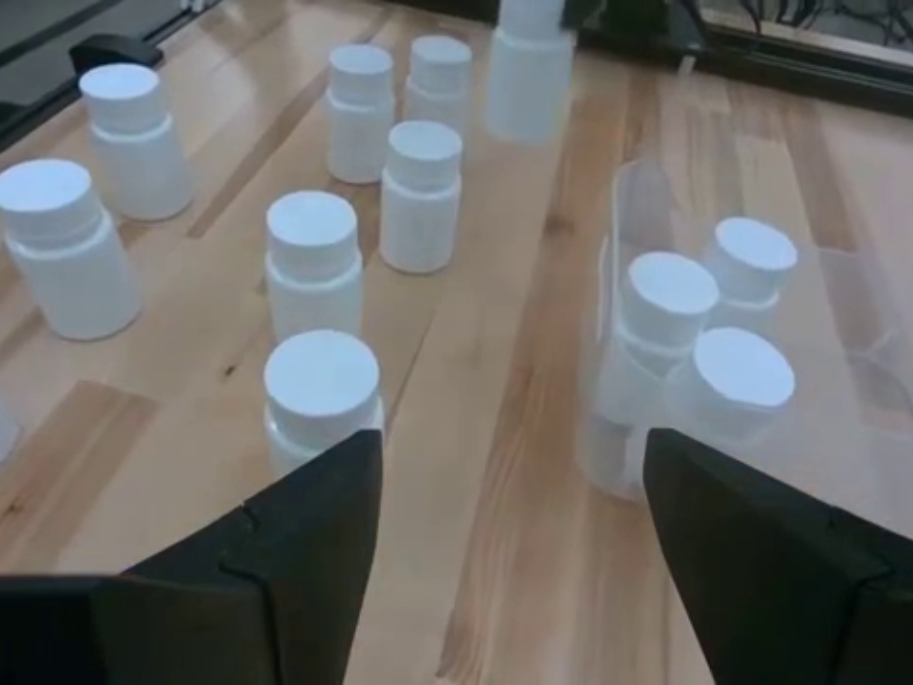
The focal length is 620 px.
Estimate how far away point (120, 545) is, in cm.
22.0
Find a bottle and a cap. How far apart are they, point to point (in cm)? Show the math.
Bottle: pixel (63, 240), depth ≈ 24.0 cm
Cap: pixel (322, 370), depth ≈ 19.4 cm
Difference across the image ≈ 12.1 cm
Depth difference = 24.0 - 19.4 = 4.6 cm
Total distance = sqrt(difference across the image^2 + depth difference^2) = sqrt(12.1^2 + 4.6^2) = 12.9 cm
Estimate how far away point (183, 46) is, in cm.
47.6
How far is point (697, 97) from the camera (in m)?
0.53
